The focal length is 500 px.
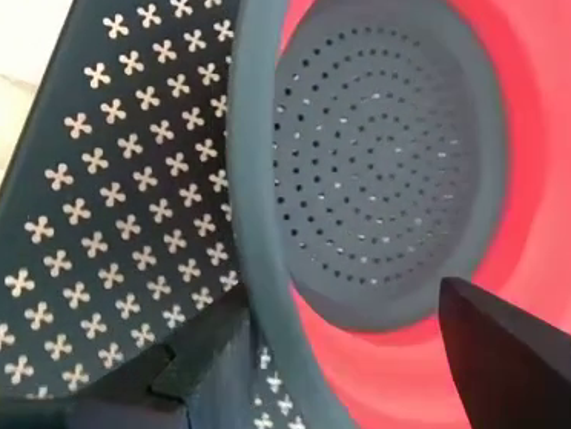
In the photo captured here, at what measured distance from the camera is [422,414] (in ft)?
0.501

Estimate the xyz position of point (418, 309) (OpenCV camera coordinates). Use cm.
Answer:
(5.3, 3.8, 19.7)

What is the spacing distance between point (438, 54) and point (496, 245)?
86 mm

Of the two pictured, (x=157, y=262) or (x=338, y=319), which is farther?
(x=338, y=319)

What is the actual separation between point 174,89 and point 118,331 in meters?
0.078

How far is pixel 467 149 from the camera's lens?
20.9 centimetres

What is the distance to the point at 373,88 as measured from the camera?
0.191 metres

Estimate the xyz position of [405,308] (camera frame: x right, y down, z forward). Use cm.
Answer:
(4.8, 3.7, 19.6)

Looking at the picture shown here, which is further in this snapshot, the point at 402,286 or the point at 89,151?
the point at 402,286

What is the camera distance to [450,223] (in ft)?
0.685

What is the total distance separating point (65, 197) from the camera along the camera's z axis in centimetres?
14.6

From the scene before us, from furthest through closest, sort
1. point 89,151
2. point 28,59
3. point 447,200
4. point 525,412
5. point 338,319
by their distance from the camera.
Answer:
point 28,59 → point 447,200 → point 338,319 → point 89,151 → point 525,412

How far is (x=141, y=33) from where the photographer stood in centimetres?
15.2

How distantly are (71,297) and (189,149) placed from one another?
58mm

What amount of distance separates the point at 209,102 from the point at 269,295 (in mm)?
91

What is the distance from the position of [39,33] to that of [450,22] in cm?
20.5

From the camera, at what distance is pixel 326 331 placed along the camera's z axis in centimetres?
17.6

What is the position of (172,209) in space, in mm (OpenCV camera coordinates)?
(-36, -2, 162)

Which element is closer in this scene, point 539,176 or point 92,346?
point 92,346

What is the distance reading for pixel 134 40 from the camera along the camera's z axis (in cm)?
15.1

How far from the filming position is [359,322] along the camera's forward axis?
189 millimetres

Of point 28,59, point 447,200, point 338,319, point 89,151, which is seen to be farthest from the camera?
point 28,59

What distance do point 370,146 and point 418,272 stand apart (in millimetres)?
55
